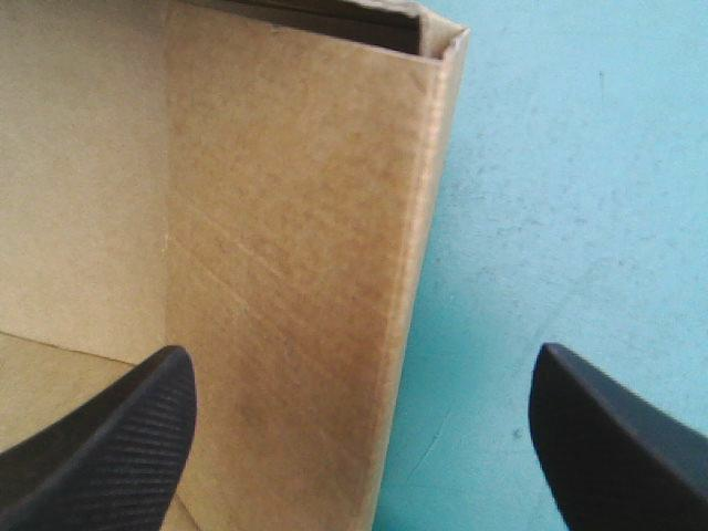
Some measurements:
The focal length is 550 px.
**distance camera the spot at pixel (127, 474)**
I'd say 9.1 centimeters.

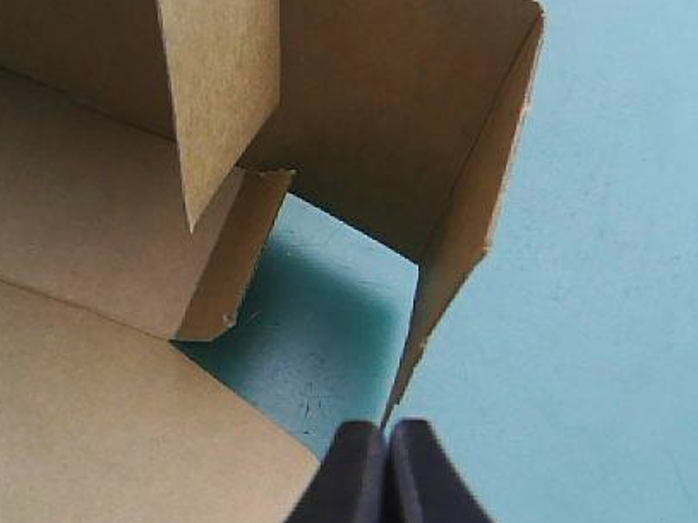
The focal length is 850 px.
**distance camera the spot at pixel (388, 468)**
I'd say 10.3 centimeters.

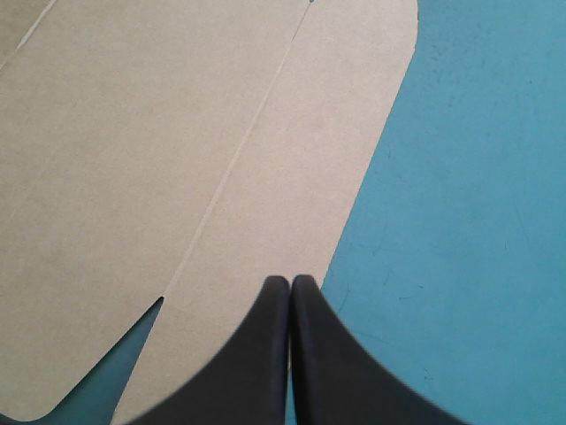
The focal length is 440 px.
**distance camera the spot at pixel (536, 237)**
I'd say 36.2 centimeters.

